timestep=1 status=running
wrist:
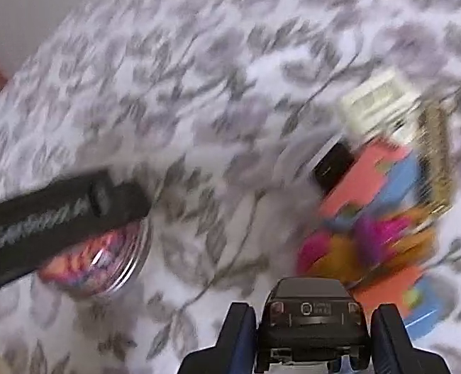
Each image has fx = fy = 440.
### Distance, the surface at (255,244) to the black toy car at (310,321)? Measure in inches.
It's about 7 in.

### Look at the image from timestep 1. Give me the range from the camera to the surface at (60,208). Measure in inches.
Estimated at 5 in.

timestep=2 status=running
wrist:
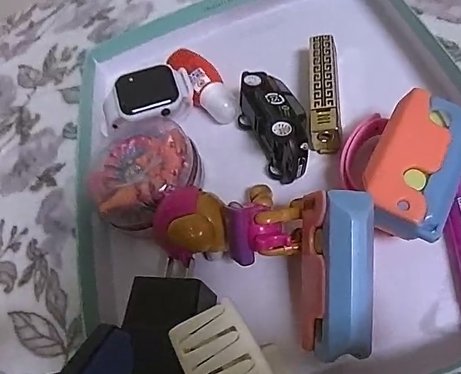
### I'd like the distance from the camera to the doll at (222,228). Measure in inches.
Roughly 8 in.

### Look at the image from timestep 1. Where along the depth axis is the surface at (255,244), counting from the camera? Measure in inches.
Roughly 12 in from the viewpoint.

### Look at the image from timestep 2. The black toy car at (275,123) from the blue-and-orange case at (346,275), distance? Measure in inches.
I'd say 4 in.

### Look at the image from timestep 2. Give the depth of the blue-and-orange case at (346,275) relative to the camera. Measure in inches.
Its depth is about 6 in.

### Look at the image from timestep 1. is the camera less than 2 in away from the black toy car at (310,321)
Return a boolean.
False

